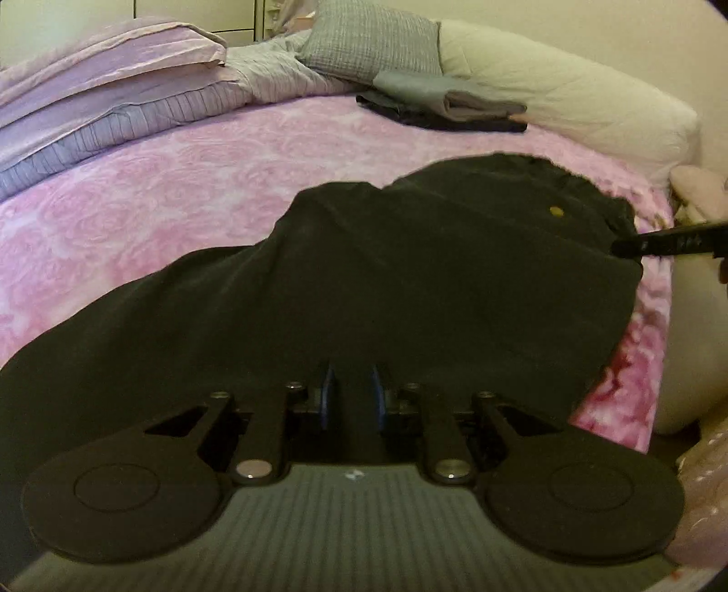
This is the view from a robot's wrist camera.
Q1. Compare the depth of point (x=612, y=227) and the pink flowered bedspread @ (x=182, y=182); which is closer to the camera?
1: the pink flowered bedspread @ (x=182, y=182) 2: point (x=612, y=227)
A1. 2

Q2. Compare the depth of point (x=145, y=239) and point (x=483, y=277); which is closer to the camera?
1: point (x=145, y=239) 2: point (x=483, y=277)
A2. 2

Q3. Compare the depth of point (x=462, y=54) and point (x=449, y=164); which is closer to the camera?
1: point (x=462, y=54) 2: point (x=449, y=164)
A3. 2

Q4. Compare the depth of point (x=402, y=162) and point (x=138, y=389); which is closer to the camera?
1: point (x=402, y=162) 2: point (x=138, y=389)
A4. 2

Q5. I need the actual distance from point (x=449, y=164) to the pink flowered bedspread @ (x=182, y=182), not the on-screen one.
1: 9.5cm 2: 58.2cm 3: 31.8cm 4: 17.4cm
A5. 3

